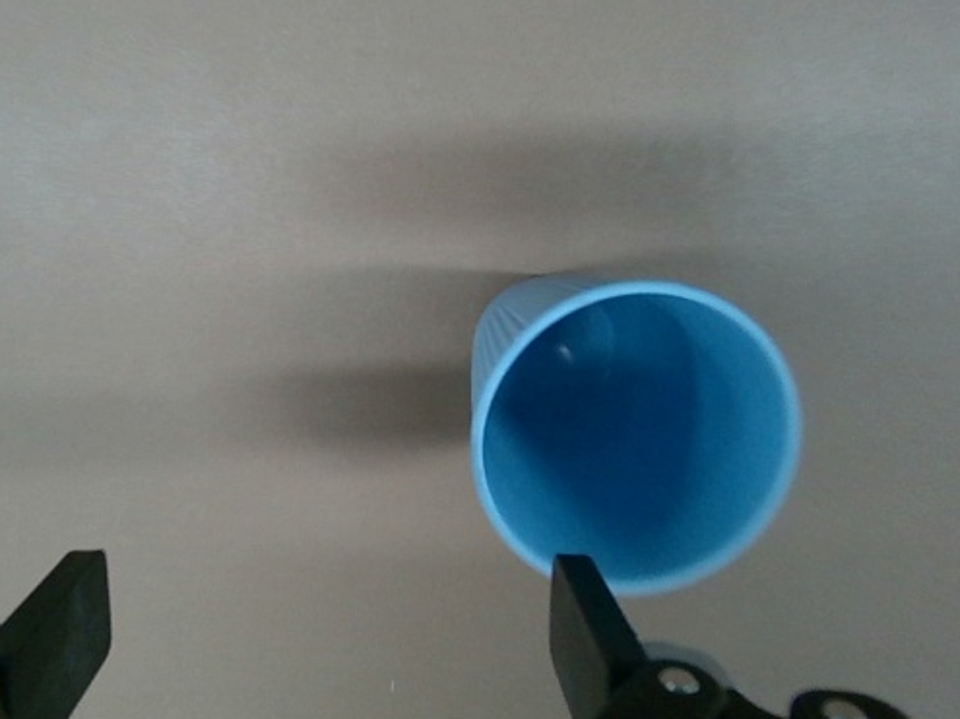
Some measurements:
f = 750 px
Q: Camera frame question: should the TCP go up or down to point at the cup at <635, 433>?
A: Up.
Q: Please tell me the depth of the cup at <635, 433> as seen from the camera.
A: Around 0.261 m.
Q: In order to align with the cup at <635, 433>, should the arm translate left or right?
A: Right.
